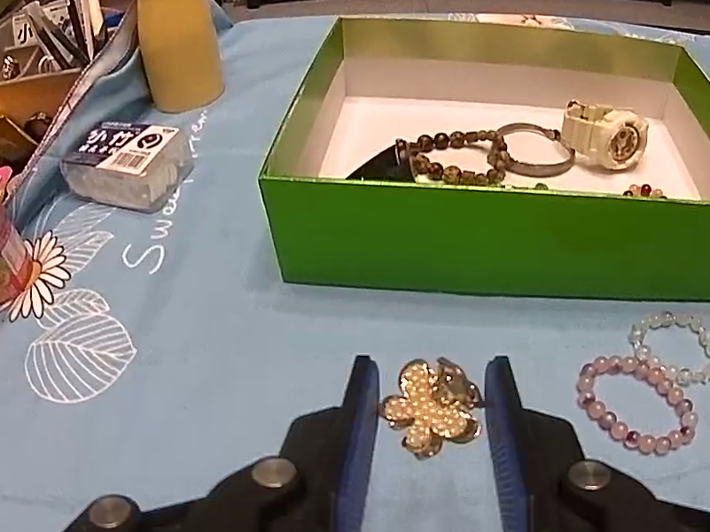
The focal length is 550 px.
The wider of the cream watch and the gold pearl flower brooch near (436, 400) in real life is the cream watch.
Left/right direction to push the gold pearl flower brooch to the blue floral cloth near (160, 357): left.
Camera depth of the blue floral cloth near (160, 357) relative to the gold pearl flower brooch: farther.
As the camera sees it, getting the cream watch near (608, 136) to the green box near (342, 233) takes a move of 0.163 meters to the left, 0.065 meters down and 0.087 meters back.
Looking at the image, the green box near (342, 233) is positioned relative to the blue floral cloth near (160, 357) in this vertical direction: up.
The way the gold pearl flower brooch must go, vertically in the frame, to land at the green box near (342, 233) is up.
